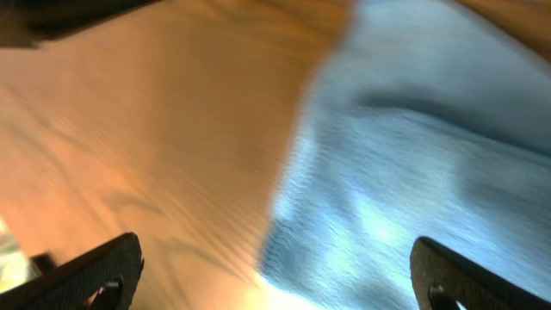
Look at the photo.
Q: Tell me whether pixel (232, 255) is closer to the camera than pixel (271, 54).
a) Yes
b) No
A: b
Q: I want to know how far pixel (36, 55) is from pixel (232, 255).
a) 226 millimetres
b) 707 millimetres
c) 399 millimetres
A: c
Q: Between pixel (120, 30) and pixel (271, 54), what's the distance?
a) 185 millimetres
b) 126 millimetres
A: a
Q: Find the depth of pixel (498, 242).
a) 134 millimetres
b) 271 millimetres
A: a
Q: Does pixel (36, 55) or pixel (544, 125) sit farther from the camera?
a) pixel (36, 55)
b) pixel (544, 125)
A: a
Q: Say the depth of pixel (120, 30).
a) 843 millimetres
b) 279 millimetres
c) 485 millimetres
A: b
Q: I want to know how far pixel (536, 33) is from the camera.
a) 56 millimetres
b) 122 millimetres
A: b
